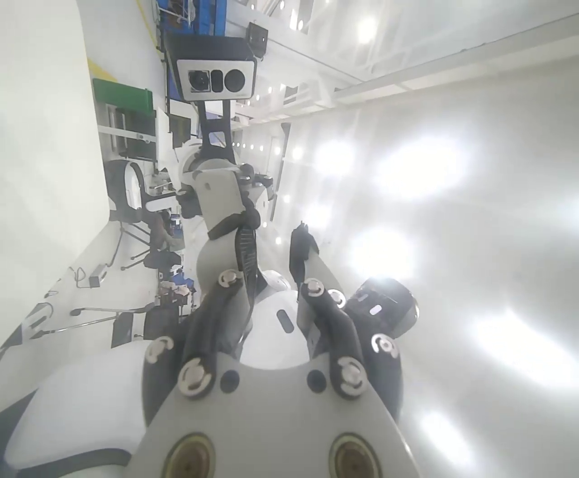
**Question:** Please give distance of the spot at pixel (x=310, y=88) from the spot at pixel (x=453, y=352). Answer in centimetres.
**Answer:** 424.4 centimetres

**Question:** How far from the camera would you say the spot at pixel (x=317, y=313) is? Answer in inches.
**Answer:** 3.5 inches

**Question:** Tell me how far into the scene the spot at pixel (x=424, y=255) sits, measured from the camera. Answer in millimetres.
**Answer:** 2279 millimetres

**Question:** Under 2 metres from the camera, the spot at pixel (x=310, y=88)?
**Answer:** No

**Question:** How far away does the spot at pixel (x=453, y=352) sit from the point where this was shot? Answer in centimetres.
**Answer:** 206.7 centimetres

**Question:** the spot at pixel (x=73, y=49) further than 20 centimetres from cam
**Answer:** Yes

